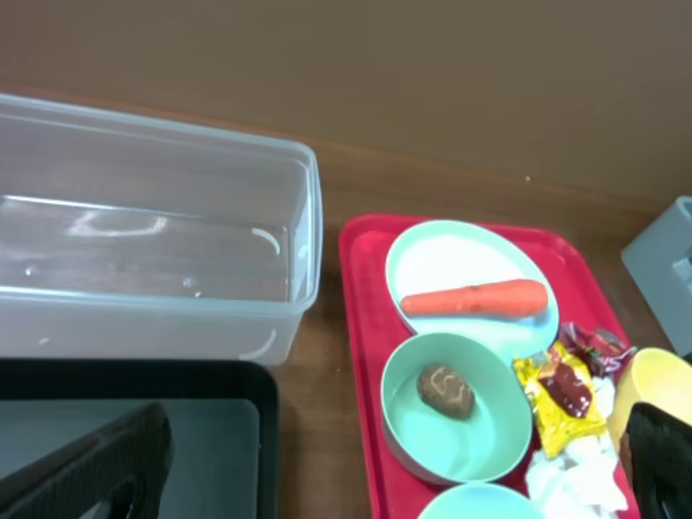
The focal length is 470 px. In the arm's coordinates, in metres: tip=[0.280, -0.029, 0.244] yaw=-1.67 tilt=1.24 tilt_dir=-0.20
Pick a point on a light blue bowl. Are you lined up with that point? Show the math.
Light blue bowl: pixel (469, 498)
Spot straight below the gripper: below the picture
Error right in the picture ≈ 0.112 m
Error up in the picture ≈ 0.060 m
Picture right, in the arm's axes = (cos(yaw), sin(yaw)) = (cos(-1.67), sin(-1.67)) = (-0.099, -0.995)
Picture up, in the arm's axes = (-sin(yaw), cos(yaw)) = (0.995, -0.099)
Move = error right * picture right + error up * picture up = 0.112 * (-0.099, -0.995) + 0.060 * (0.995, -0.099) = (0.049, -0.117) m
New position = tip + move = (0.280, -0.029) + (0.049, -0.117) = (0.329, -0.146) m
Length of the move = sqrt(0.049^2 + (-0.117)^2) = 0.127 m
Lined up (within 0.02 m)? 0.127 >= 0.02, so no
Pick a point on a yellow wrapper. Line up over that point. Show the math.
Yellow wrapper: pixel (562, 427)
Spot straight below the gripper: below the picture
Error right in the picture ≈ 0.179 m
Error up in the picture ≈ 0.107 m
Picture right, in the arm's axes = (cos(yaw), sin(yaw)) = (cos(-1.67), sin(-1.67)) = (-0.099, -0.995)
Picture up, in the arm's axes = (-sin(yaw), cos(yaw)) = (0.995, -0.099)
Move = error right * picture right + error up * picture up = 0.179 * (-0.099, -0.995) + 0.107 * (0.995, -0.099) = (0.089, -0.189) m
New position = tip + move = (0.280, -0.029) + (0.089, -0.189) = (0.369, -0.218) m
Length of the move = sqrt(0.089^2 + (-0.189)^2) = 0.209 m
Already lined up (within 0.02 m)? 0.209 >= 0.02, so no
